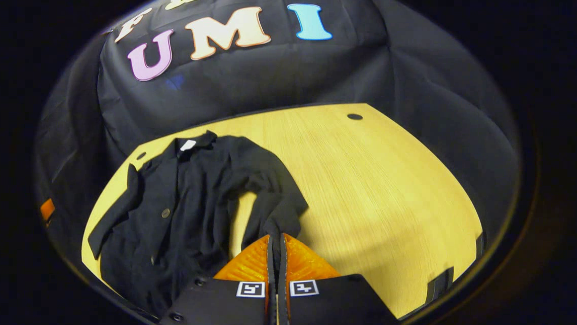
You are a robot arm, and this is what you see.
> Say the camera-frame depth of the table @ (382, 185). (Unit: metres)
0.259 m or so.
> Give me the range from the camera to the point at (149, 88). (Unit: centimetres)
Roughly 51.3 cm.
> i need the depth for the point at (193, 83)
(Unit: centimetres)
I'd say 57.1 cm.
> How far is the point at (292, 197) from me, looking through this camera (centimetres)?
25.2 cm, roughly.
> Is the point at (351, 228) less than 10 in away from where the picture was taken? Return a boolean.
true
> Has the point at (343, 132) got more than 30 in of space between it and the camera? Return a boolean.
false
